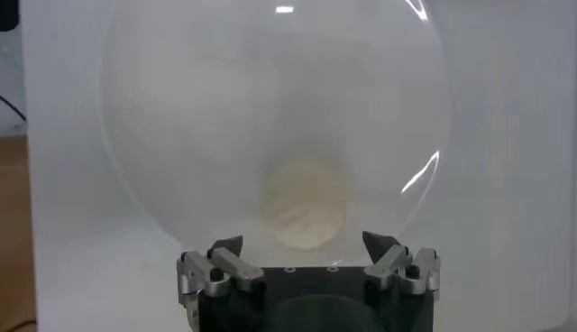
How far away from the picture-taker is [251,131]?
26.8 cm

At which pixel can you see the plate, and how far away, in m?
(180, 135), 0.251 m

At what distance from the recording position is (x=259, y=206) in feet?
0.895

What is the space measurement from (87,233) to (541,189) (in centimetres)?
49.4

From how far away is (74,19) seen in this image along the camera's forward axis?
0.233 metres

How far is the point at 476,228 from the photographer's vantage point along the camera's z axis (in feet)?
1.124

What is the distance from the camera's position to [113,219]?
9.67 inches

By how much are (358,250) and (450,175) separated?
134 millimetres

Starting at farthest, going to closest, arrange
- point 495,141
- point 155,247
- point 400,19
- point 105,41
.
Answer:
1. point 495,141
2. point 400,19
3. point 155,247
4. point 105,41

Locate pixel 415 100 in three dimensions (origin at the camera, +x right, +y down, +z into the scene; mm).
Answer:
(125, -71, 297)

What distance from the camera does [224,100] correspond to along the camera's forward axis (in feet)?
0.851

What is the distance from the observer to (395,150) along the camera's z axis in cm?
30.1

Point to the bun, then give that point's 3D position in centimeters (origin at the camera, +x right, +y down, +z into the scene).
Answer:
[305, 203], at (1.4, 3.0, 28.4)

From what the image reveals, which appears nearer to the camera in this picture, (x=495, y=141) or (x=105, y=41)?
(x=105, y=41)

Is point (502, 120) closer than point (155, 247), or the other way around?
point (155, 247)

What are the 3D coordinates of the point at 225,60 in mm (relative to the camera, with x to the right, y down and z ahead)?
(-57, -96, 258)

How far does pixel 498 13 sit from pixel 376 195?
0.255 metres

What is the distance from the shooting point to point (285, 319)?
0.125 metres

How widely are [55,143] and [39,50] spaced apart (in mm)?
73
